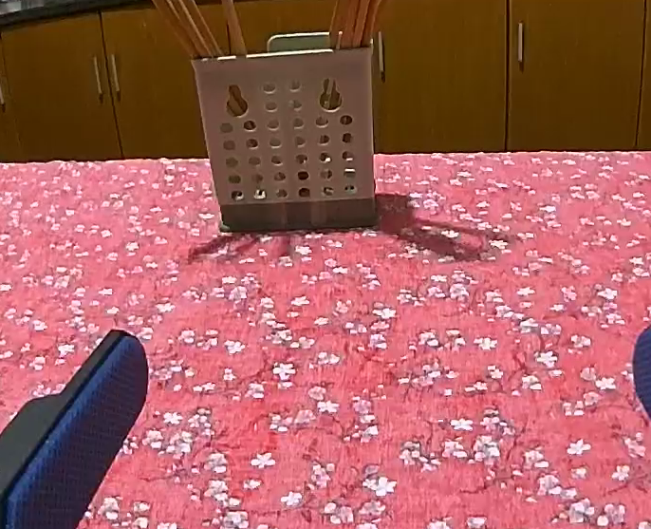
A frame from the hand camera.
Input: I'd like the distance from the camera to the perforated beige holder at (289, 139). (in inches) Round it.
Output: 17
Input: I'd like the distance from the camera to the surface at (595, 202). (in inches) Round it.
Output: 18
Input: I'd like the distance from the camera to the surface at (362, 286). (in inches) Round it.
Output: 16
